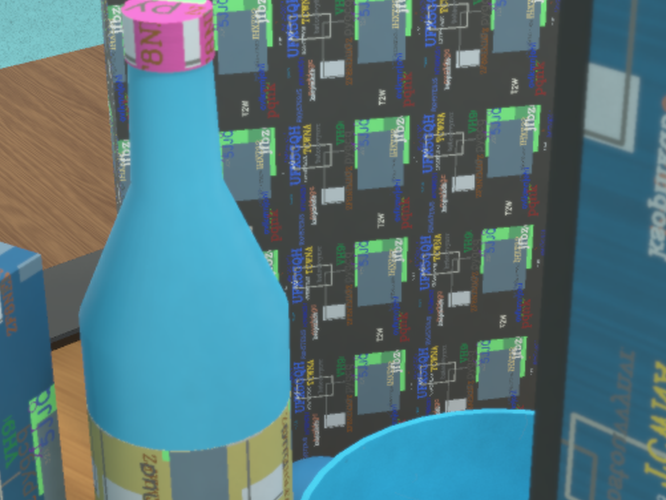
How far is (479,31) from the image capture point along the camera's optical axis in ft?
2.323

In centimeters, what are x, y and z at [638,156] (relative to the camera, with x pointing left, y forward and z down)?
(-6.7, 35.9, -2.0)

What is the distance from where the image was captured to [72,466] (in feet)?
2.727

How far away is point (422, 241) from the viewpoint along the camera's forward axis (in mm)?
751

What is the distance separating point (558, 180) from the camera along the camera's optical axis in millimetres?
377

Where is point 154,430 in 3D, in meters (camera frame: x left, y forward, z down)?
(0.063, 0.579, 0.063)

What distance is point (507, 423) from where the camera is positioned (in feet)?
2.305

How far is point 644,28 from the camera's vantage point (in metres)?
0.346

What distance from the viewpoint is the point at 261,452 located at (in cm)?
59.7

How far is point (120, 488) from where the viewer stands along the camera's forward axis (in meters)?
0.599

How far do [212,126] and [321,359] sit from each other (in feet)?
0.767

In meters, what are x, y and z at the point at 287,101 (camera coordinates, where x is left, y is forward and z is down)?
(0.019, 0.705, -0.063)

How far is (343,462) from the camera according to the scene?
0.674 metres
